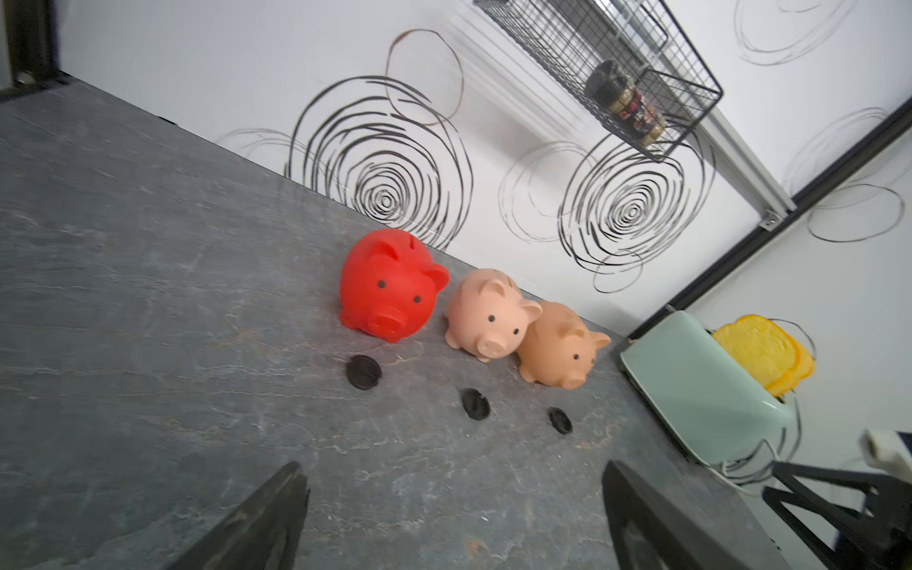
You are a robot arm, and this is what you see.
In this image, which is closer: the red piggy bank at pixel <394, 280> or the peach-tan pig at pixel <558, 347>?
the red piggy bank
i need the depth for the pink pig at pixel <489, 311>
37.2 cm
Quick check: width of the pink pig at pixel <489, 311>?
9.8 cm
